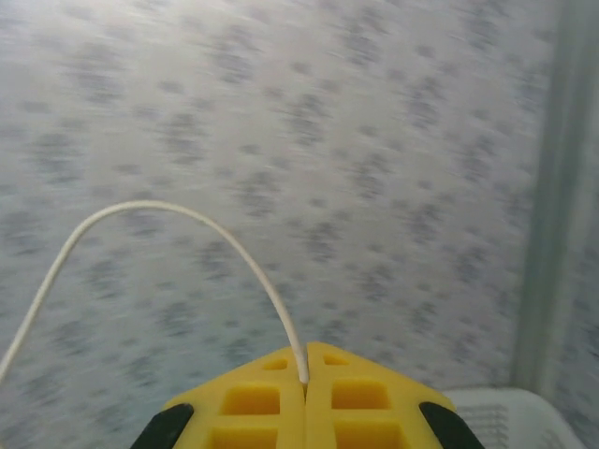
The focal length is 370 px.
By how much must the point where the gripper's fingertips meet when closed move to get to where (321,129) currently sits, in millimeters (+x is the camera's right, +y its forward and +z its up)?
(19, 257, 127)

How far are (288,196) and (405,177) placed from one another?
0.12 meters

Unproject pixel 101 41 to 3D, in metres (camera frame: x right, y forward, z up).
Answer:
(-0.165, 0.299, 0.152)

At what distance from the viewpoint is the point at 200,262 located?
0.39 m

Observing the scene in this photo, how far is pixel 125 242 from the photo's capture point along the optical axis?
36.7cm

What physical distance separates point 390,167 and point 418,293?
0.16m

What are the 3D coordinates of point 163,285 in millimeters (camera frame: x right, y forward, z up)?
(-148, 391, -65)

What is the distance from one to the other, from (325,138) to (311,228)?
9.5 centimetres

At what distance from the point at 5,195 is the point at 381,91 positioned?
0.36 metres

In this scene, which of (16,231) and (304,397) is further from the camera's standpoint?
(16,231)

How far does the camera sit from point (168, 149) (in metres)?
0.34

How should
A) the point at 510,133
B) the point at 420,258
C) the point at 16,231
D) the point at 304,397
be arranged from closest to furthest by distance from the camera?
the point at 304,397 → the point at 16,231 → the point at 510,133 → the point at 420,258

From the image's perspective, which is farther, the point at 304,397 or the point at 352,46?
the point at 352,46

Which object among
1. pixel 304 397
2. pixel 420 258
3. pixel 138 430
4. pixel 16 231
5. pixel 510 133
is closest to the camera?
pixel 304 397

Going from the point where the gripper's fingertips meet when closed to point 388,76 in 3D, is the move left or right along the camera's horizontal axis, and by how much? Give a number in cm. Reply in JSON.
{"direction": "right", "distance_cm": 8.1}

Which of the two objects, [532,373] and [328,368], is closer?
[328,368]

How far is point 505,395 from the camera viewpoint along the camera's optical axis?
18.89 inches

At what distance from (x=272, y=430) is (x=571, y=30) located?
42.7cm

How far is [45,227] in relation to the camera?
35.1 cm

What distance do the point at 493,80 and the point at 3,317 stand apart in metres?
0.56

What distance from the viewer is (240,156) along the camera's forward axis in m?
0.35

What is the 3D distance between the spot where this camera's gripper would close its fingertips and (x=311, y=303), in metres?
0.34

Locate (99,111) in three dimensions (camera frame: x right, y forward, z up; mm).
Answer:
(-177, 319, 100)

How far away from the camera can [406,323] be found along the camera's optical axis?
1.493 ft

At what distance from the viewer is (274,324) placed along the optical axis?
0.43 m

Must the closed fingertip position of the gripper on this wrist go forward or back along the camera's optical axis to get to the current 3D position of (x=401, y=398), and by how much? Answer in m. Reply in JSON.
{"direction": "back", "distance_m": 0.029}

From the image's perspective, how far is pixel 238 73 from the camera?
1.055ft
